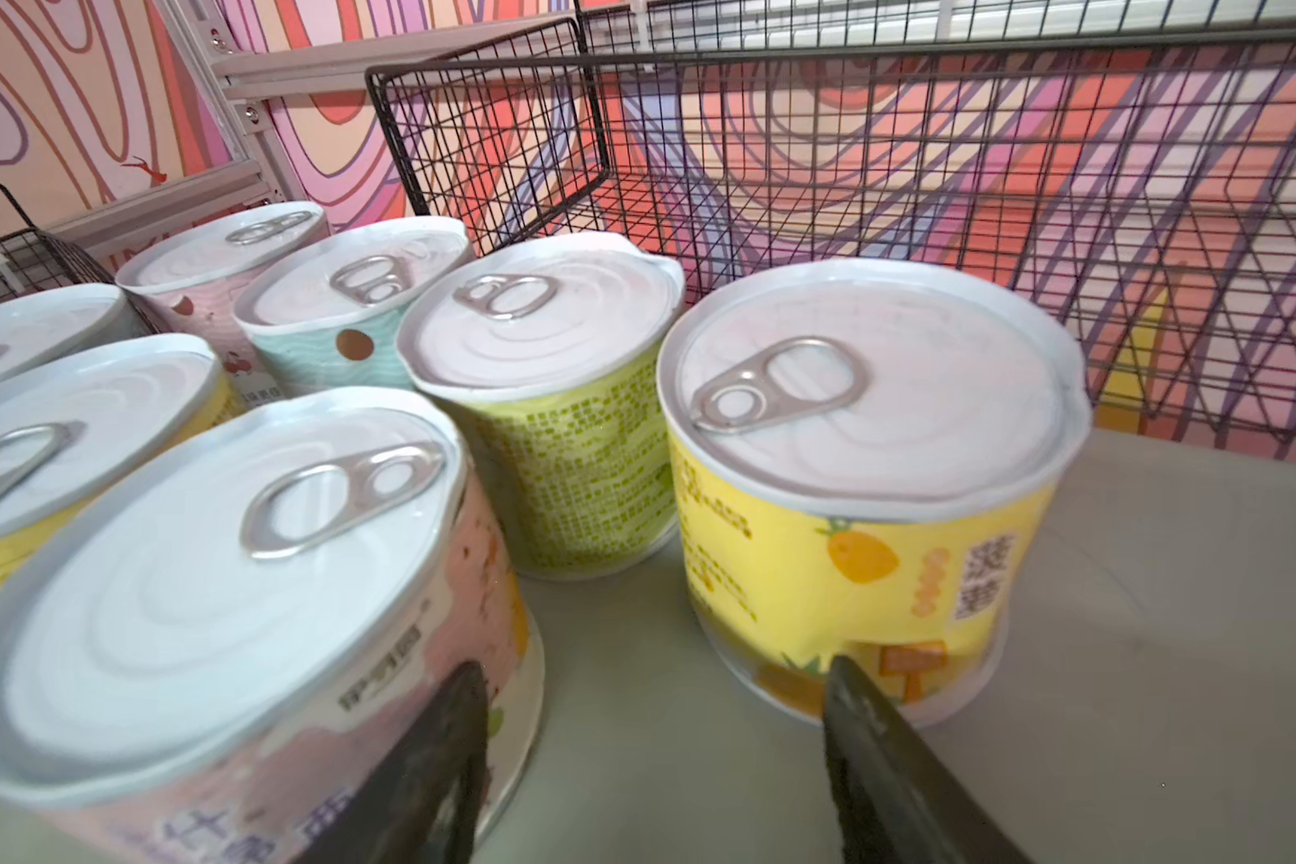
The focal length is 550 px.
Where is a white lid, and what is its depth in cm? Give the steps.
Position in the image: (560, 306)
Edges: (398, 348), (683, 285)
Apparent size = √((683 - 398)² + (348 - 285)²) = 292 px
Physical size ≈ 7.3 cm
Depth = focal length · physical size / apparent size = 550 · 7.3 / 292 = 13.8 cm
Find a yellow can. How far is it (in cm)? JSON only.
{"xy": [4, 465], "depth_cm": 12.0}
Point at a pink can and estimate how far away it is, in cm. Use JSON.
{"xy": [193, 272], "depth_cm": 20.2}
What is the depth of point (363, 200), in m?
0.567
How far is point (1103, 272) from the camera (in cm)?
29.6
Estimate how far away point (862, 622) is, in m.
0.092
